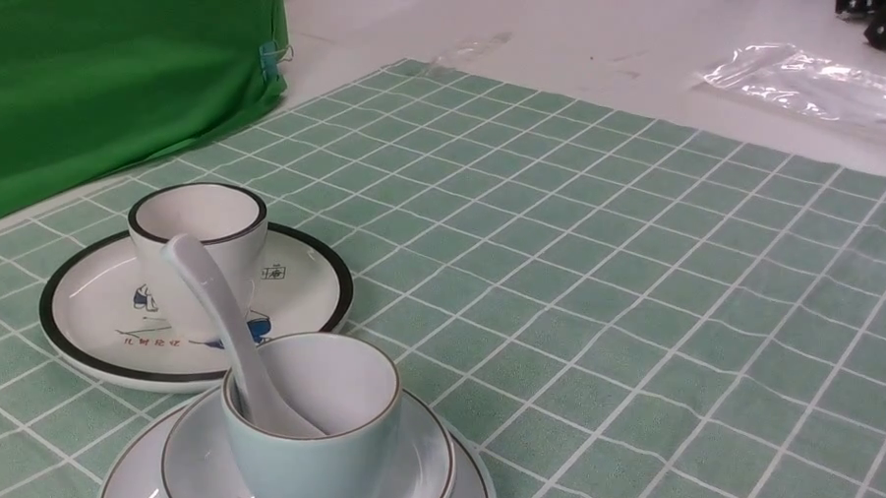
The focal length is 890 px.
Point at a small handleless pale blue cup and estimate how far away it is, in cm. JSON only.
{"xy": [312, 478], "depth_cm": 34.7}
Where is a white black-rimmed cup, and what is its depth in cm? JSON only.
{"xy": [207, 210], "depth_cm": 51.8}
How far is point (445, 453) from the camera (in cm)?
39.1
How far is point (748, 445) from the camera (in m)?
0.46
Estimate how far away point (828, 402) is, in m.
0.49
